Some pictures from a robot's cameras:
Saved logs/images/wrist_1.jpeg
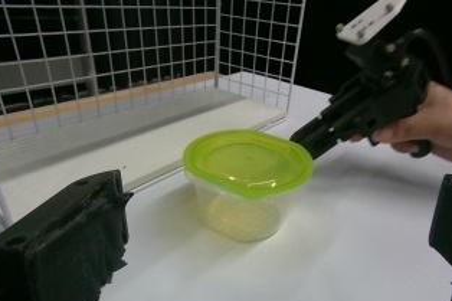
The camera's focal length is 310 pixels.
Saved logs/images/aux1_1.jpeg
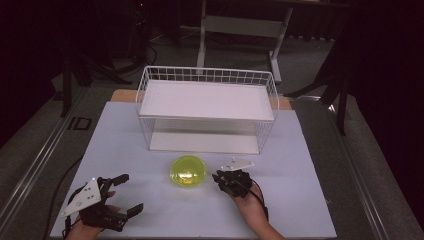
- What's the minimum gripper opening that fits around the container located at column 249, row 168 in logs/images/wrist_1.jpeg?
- Around 9.0 cm, I'd say.
